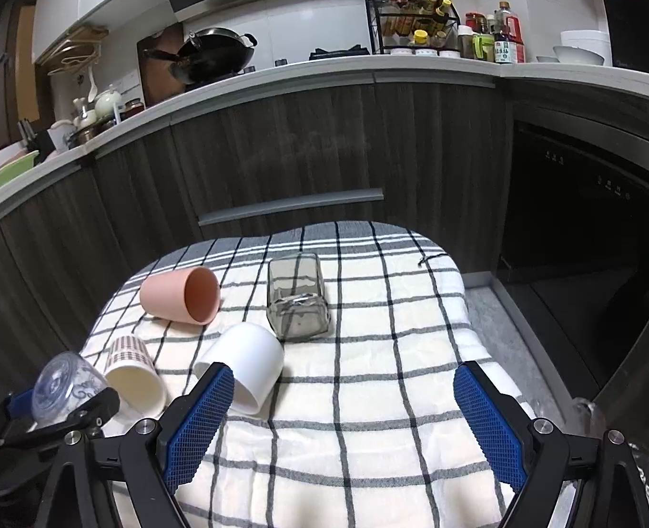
the surface at (331, 510) depth value - 156 mm.
the surface at (224, 461) z-depth - 197 mm.
depth to the surface at (142, 446) - 57 mm.
Euclidean distance the surface at (142, 446) to the surface at (224, 461) - 186 mm.
the surface at (473, 253) distance to camera - 934 mm.
nearer of the surface at (437, 280) and the surface at (445, 408) - The surface at (445, 408).
estimated depth of the surface at (211, 426) - 84 mm.
